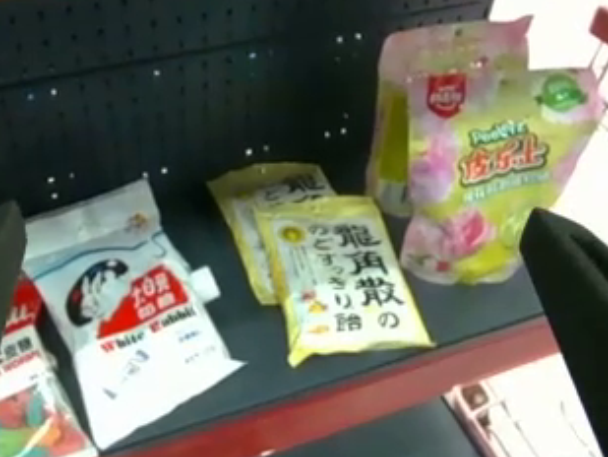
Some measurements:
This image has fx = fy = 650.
Query: What's the depth to the snack bags at (115, 318)? Roughly is fine.
Result: About 21 inches.
Query: How distant is the snack bags at (115, 318) from the point at (237, 176)? Roughly is fine.
Result: 10 inches
Query: The point at (95, 215) and the point at (315, 452): which is further from the camera?
Result: The point at (315, 452) sits farther back.
Query: Distance of the point at (34, 452) from the lens? Roughly is fine.
Result: 19 inches from the camera.
Query: What's the depth to the point at (191, 298)? Roughly is fine.
Result: It's about 22 inches away.
Query: Work out how far the point at (370, 168) is from the camera's viewpoint. Roughly is fine.
Result: Depth: 27 inches.
